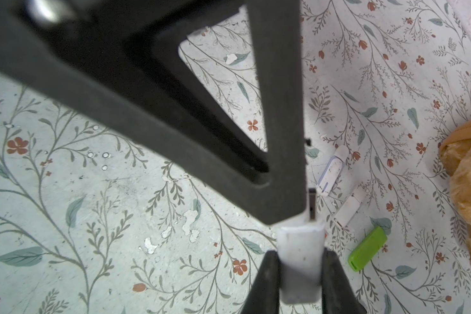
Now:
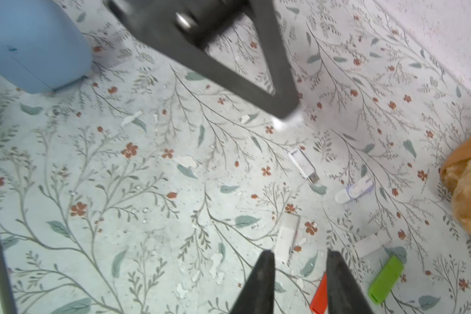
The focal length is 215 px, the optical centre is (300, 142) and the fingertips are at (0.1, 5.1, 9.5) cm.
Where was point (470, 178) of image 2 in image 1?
out of view
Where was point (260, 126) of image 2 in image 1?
[249, 70]
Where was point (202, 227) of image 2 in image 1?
[175, 181]
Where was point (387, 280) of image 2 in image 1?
[368, 250]
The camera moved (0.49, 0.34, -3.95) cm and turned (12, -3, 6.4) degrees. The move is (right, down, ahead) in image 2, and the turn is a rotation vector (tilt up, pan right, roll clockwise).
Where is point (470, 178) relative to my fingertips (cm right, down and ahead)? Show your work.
In image 1: out of view, so can't triangulate
Depth by eye ~ 25.4 cm
Right of the camera ~ 20.2 cm
Down from the camera ~ 4.0 cm
Offset = (right, down, depth) - fingertips = (20.2, 4.0, 25.4) - (0.1, 5.1, 9.5) = (20.1, -1.1, 15.9) cm
Between the fingers? no
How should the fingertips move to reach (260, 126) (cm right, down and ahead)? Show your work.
In image 1: (249, 70)
Lens distortion: small
Without the rotation = (249, 70) rotated by (-12, 3, -6.4) degrees = (258, 123)
Parallax in y = 123 - 126 = -3 px, too small to triangulate
Depth by eye ~ 33.0 cm
Right of the camera ~ -6.2 cm
Down from the camera ~ -2.3 cm
Offset = (right, down, depth) - fingertips = (-6.2, -2.3, 33.0) - (0.1, 5.1, 9.5) = (-6.3, -7.4, 23.5) cm
Between the fingers? no
